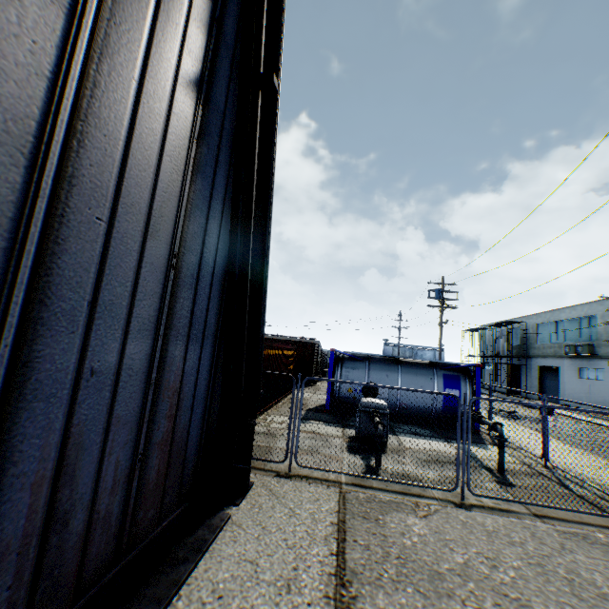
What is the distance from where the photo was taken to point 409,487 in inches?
269

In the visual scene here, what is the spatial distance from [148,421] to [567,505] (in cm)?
899

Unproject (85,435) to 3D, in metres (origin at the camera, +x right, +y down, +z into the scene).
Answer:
(-1.49, 0.89, 2.06)

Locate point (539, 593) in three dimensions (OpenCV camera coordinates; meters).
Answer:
(2.50, 3.08, 3.25)

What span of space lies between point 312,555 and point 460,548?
1.96m

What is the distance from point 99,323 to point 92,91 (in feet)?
4.83

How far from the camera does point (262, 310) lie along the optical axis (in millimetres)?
4789

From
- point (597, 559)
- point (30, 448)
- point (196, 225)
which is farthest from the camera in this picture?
point (597, 559)

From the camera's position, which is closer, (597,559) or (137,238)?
(137,238)

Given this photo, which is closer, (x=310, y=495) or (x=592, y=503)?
(x=310, y=495)

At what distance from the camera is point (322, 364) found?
36875 millimetres

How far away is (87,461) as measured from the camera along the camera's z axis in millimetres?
2100

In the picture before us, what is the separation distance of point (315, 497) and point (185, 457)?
247 centimetres

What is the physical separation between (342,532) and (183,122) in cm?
509

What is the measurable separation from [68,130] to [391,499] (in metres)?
6.08

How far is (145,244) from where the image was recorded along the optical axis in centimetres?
250

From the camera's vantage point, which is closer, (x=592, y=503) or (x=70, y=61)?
(x=70, y=61)

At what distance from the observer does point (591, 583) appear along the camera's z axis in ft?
11.5

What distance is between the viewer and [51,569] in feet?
6.24

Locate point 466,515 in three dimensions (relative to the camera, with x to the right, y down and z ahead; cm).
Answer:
(255, 332, 479)

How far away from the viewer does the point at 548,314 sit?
111 feet

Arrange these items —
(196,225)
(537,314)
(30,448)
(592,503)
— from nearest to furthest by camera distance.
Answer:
(30,448)
(196,225)
(592,503)
(537,314)

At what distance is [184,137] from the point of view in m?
2.91
